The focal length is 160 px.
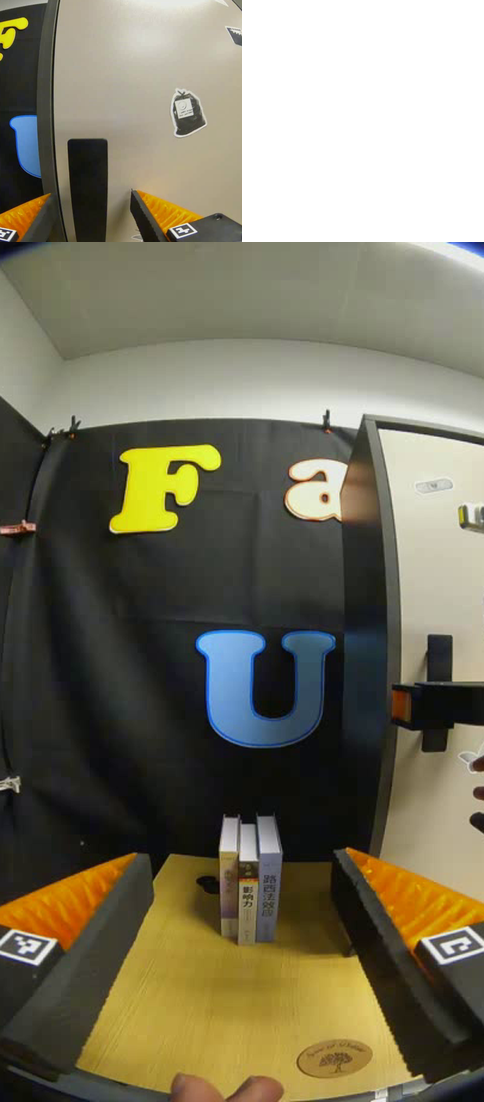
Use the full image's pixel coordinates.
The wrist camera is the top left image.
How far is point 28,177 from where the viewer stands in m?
0.46

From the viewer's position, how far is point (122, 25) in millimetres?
163

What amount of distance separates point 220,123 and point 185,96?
0.07 m

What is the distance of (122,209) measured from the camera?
0.16 metres

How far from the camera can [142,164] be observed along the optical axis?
0.17 metres

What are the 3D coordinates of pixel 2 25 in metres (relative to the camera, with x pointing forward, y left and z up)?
(0.488, 0.543, 0.549)

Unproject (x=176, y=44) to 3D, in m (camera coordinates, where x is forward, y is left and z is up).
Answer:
(0.175, -0.075, 0.107)

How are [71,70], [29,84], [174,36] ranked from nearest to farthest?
[71,70] < [174,36] < [29,84]

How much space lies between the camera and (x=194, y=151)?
178mm

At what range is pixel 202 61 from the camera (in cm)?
18.2

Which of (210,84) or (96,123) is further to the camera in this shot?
(210,84)

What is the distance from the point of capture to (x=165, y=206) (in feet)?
0.37

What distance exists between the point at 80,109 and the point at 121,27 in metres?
0.12

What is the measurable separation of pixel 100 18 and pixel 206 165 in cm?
24.6

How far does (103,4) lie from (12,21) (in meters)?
0.70

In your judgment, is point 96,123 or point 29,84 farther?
point 29,84

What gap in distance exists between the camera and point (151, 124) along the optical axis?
6.57 inches

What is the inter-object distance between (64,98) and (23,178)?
0.48m

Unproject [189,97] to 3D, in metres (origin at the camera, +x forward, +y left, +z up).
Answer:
(0.176, -0.082, 0.030)

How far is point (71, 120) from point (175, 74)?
0.13m

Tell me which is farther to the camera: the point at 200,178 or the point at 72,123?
the point at 200,178

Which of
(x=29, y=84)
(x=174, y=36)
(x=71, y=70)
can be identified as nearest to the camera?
(x=71, y=70)

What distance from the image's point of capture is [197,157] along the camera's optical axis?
17.9 cm
